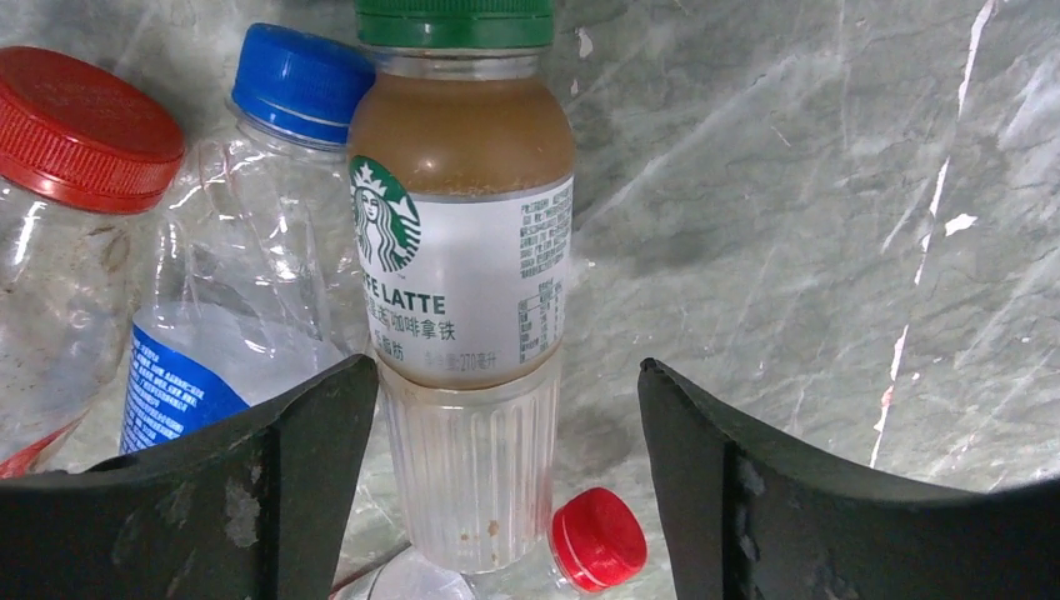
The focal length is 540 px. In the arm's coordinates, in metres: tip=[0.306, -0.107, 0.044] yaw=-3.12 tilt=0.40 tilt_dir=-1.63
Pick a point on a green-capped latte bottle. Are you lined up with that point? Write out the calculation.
Green-capped latte bottle: at (463, 286)
Where the gripper would land: (506, 366)
Error right in the image ≈ -0.008 m
Error up in the image ≈ 0.036 m
Image right, in the arm's axes = (cos(yaw), sin(yaw)) = (cos(-3.12), sin(-3.12)) = (-1.000, -0.022)
Image up, in the arm's axes = (-sin(yaw), cos(yaw)) = (0.022, -1.000)
Move = error right × image right + error up × image up = -0.008 × (-1.000, -0.022) + 0.036 × (0.022, -1.000) = (0.009, -0.036) m
Target = tip + move = (0.306, -0.107) + (0.009, -0.036) = (0.315, -0.143) m
Distance to move = √(0.009² + (-0.036)²) = 0.037 m
Lined up (within 0.02 m)? 0.037 ≥ 0.02, so no
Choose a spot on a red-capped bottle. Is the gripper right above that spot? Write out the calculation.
Red-capped bottle: at (75, 189)
Where the gripper would land: (506, 366)
Error right in the image ≈ -0.096 m
Error up in the image ≈ 0.052 m
Image right, in the arm's axes = (cos(yaw), sin(yaw)) = (cos(-3.12), sin(-3.12)) = (-1.000, -0.022)
Image up, in the arm's axes = (-sin(yaw), cos(yaw)) = (0.022, -1.000)
Move = error right × image right + error up × image up = -0.096 × (-1.000, -0.022) + 0.052 × (0.022, -1.000) = (0.097, -0.050) m
Target = tip + move = (0.306, -0.107) + (0.097, -0.050) = (0.403, -0.157) m
Distance to move = √(0.097² + (-0.050)²) = 0.109 m
Lined up (within 0.02 m)? 0.109 ≥ 0.02, so no
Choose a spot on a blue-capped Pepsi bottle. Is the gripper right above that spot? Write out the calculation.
Blue-capped Pepsi bottle: at (251, 249)
Where the gripper would land: (506, 366)
Error right in the image ≈ -0.080 m
Error up in the image ≈ 0.022 m
Image right, in the arm's axes = (cos(yaw), sin(yaw)) = (cos(-3.12), sin(-3.12)) = (-1.000, -0.022)
Image up, in the arm's axes = (-sin(yaw), cos(yaw)) = (0.022, -1.000)
Move = error right × image right + error up × image up = -0.080 × (-1.000, -0.022) + 0.022 × (0.022, -1.000) = (0.080, -0.020) m
Target = tip + move = (0.306, -0.107) + (0.080, -0.020) = (0.386, -0.127) m
Distance to move = √(0.080² + (-0.020)²) = 0.082 m
Lined up (within 0.02 m)? 0.082 ≥ 0.02, so no
